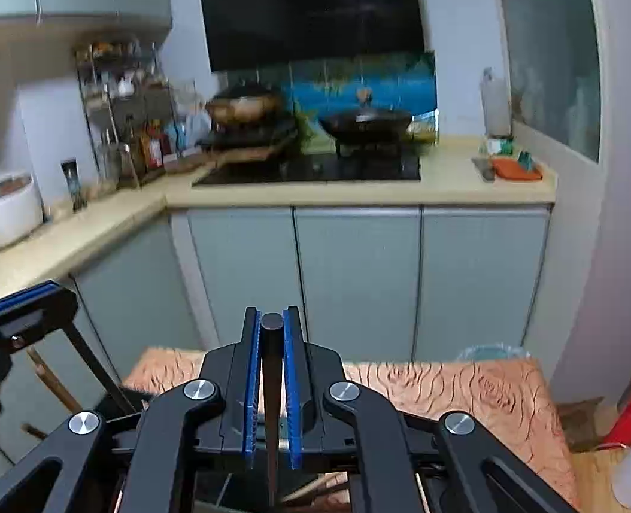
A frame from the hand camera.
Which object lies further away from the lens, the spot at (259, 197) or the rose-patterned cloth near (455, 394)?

the spot at (259, 197)

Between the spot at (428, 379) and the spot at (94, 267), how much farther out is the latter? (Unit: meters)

0.349 meters

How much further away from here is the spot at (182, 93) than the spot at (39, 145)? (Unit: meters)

0.528 meters

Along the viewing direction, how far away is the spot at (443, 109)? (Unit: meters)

1.314 meters

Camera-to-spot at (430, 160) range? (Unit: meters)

1.177 meters

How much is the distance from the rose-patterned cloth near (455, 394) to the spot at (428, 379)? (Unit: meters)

0.049 meters

